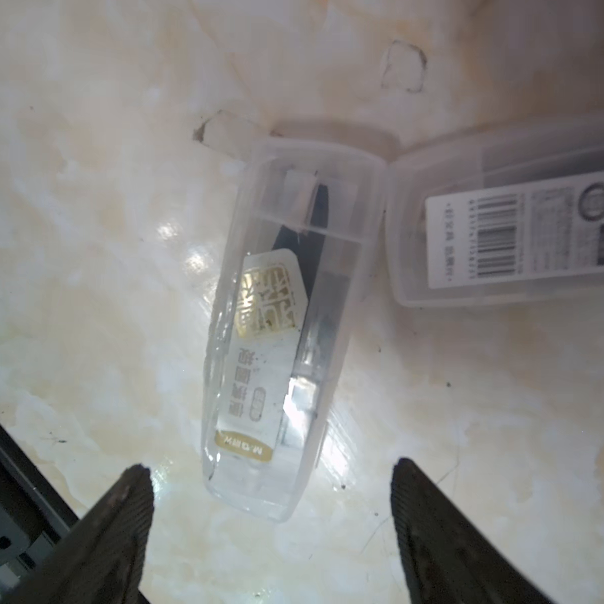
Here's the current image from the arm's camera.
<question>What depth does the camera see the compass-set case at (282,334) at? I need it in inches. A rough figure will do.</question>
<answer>4 inches.</answer>
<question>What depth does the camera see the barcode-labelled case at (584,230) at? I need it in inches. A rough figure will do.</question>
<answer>3 inches.</answer>
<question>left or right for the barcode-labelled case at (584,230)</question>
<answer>Right.</answer>
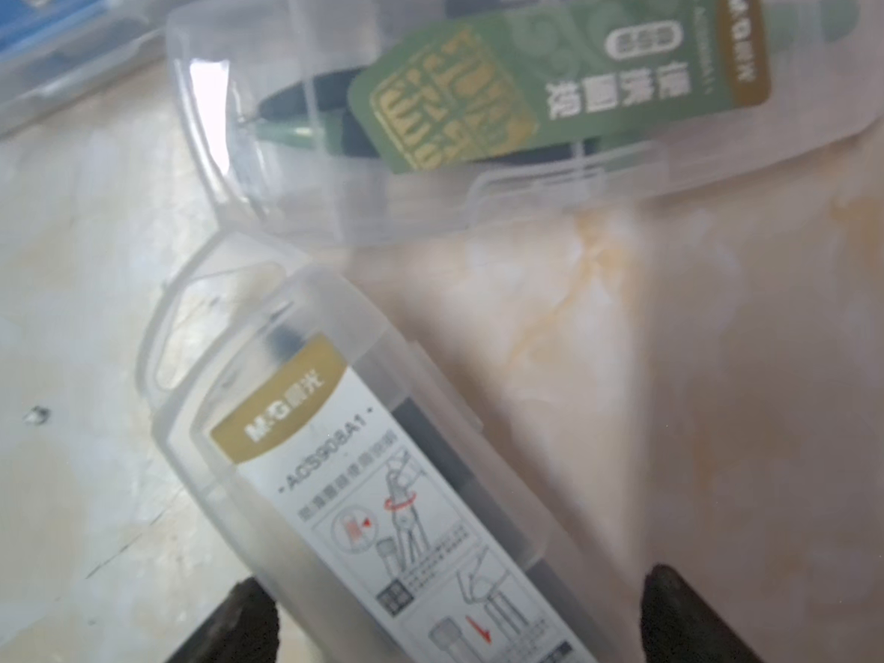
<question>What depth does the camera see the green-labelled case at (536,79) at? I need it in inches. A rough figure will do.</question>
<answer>3 inches.</answer>
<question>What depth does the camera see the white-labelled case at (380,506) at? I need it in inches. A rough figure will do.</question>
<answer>3 inches.</answer>
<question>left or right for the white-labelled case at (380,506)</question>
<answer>Left.</answer>
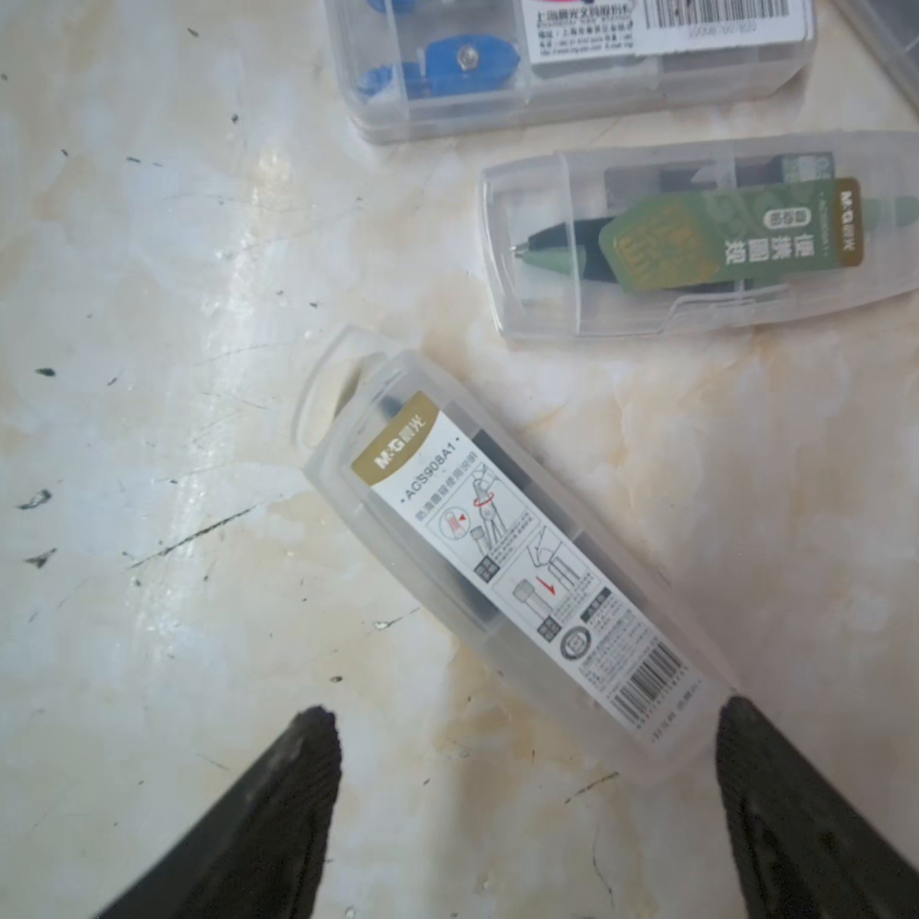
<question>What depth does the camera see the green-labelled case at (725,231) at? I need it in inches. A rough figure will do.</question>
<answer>5 inches.</answer>
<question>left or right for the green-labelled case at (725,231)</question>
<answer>Right.</answer>
